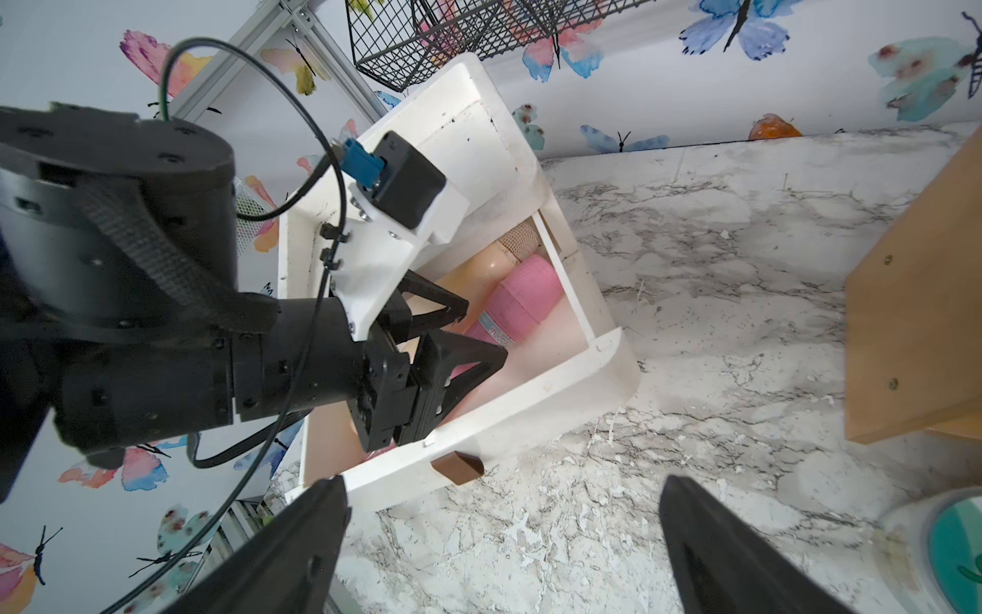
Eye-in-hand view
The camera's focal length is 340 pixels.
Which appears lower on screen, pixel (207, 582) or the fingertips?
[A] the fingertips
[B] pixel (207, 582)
[B] pixel (207, 582)

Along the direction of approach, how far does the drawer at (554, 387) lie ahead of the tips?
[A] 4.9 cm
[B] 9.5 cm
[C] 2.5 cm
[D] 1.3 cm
[B] 9.5 cm

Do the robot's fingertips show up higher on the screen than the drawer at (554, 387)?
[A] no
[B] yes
[A] no

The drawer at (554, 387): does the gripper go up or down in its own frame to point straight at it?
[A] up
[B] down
[B] down

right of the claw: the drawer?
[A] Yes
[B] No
[A] Yes

